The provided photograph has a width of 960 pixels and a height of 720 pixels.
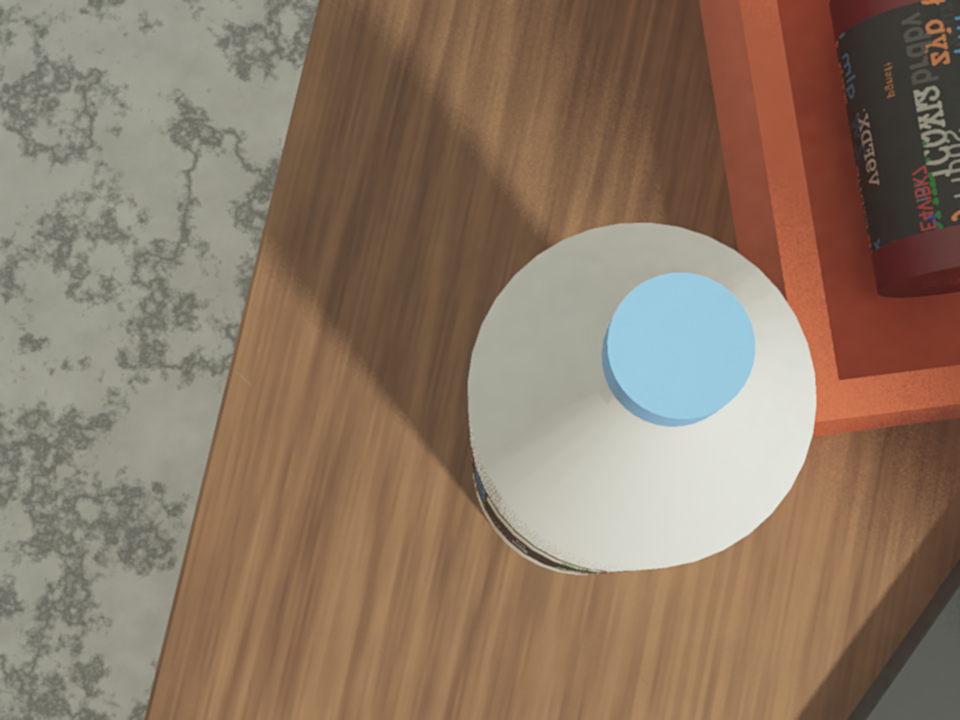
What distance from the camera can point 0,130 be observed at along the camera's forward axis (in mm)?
1266

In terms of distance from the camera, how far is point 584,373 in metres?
0.344

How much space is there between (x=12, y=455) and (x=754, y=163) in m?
0.814

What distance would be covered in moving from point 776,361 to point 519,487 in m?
0.069

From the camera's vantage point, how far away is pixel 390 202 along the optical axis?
0.638 m

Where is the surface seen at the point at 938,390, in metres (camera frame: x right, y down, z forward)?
(0.163, 0.011, 0.551)

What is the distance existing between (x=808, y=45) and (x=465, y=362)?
0.194 metres

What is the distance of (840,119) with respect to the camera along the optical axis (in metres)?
0.640

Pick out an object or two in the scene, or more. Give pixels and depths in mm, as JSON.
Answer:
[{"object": "bottle", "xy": [636, 401], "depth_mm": 313}]

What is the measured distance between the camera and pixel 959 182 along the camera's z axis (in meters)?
0.569

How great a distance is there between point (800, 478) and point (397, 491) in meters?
0.161

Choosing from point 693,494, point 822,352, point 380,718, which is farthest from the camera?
point 380,718

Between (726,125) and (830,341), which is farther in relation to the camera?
(726,125)

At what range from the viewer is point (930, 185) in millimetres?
572

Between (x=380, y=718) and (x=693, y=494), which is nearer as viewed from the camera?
(x=693, y=494)

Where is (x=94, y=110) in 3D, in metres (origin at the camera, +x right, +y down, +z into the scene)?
(-0.315, -0.204, 1.269)

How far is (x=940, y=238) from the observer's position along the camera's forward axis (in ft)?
1.867

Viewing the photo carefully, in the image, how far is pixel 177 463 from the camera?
1227mm
